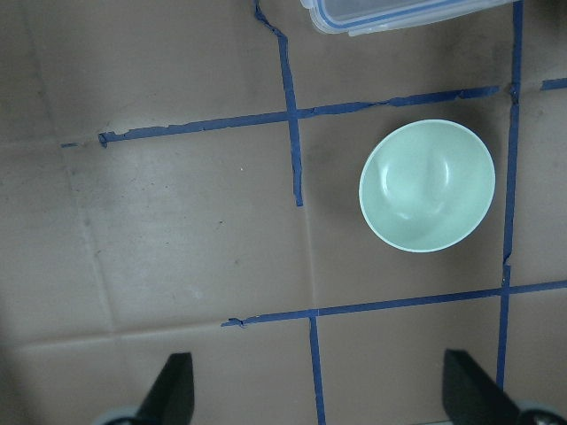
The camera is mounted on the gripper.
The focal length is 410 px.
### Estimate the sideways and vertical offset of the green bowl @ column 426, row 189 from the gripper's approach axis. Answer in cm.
Move the gripper 14.4 cm right and 5.6 cm up.

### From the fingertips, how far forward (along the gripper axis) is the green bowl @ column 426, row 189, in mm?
Approx. 302 mm.

